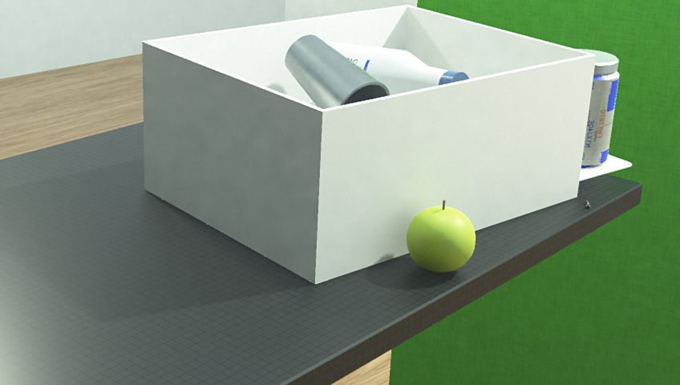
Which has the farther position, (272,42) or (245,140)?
(272,42)

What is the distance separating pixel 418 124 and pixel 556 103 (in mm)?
215

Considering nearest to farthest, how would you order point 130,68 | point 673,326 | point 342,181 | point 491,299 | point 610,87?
point 342,181, point 610,87, point 673,326, point 491,299, point 130,68

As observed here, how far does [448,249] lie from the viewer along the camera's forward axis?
3.458ft

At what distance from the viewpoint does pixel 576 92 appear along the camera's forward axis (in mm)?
1233

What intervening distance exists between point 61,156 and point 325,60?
38.8cm

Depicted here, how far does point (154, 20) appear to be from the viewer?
504.2 centimetres

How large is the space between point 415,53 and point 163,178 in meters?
0.405

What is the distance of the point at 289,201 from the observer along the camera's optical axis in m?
1.050

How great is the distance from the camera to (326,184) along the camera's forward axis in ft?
3.336

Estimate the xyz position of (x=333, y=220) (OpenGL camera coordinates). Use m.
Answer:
(-0.006, -0.026, -1.038)

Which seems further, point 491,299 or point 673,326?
point 491,299

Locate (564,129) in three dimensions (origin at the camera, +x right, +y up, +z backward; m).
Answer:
(0.250, 0.070, -1.239)

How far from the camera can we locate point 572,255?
185.5cm

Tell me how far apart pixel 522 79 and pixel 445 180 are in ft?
0.457

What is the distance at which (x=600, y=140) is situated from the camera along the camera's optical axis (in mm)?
1380

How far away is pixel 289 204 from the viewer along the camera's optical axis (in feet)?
3.452

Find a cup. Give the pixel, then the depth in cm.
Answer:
[329,74], 113.3 cm
